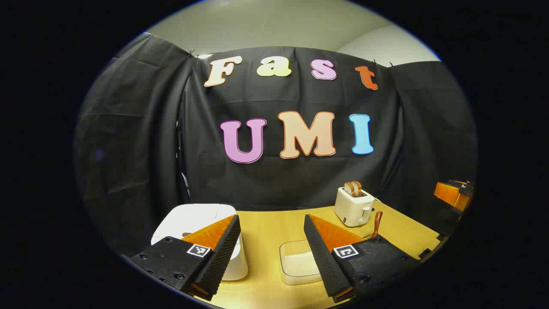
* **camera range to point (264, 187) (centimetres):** 79.6
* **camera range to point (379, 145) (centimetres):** 69.3
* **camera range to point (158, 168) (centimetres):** 56.4
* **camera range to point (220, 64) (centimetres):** 74.8
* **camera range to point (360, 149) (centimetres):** 71.2
